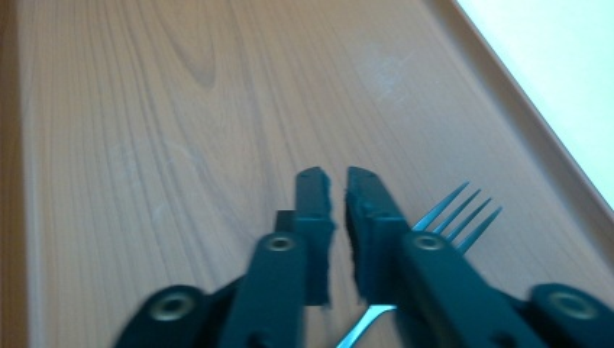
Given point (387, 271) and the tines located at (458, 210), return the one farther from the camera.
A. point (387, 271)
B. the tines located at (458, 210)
B.
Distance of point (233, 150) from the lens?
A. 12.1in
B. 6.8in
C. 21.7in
B.
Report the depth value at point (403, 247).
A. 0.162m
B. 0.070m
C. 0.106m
B.
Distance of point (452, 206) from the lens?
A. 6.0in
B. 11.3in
A.
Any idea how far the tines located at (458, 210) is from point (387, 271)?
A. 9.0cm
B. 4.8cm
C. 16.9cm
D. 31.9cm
A.
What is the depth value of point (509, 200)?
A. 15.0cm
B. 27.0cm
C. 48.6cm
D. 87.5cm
A.
